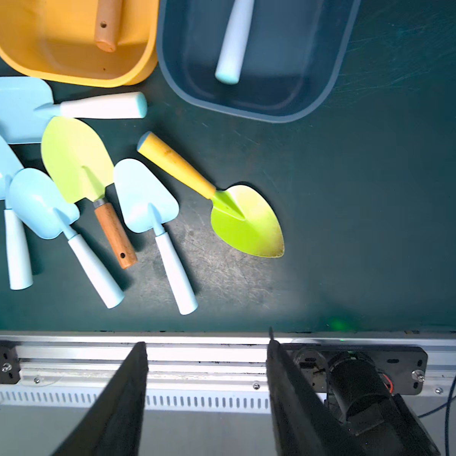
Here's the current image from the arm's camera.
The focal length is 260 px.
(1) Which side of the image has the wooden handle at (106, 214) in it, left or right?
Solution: left
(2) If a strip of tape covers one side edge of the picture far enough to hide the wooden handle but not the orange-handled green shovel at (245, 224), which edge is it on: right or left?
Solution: left
